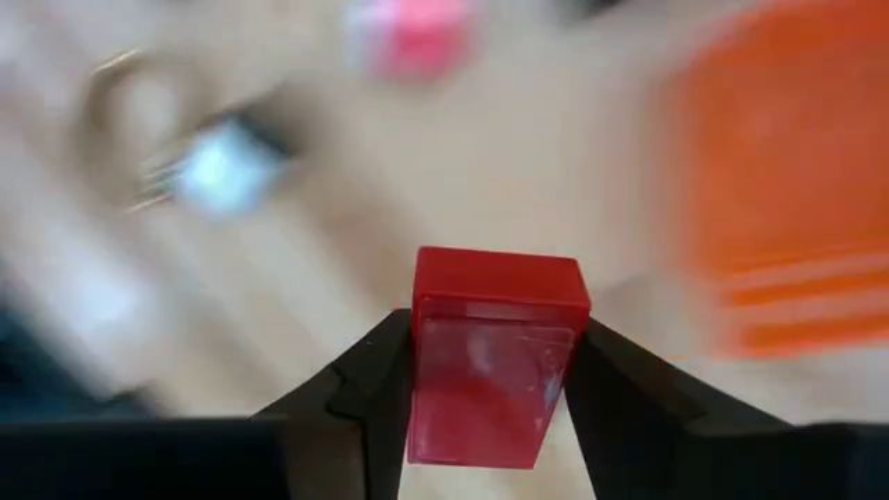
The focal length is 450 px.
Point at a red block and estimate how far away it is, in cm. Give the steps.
Position in the image: (502, 303)
Edge pixels: (417, 355), (567, 362)
Apparent span = √((567 - 417)² + (362 - 355)²) = 150 px
Real span ≈ 3.0 cm
Distance from the camera = focal length · real span / apparent span = 450 · 3.0 / 150 = 9.0 cm
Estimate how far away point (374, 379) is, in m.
0.070
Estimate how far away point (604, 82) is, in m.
0.182
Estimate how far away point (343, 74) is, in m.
0.185
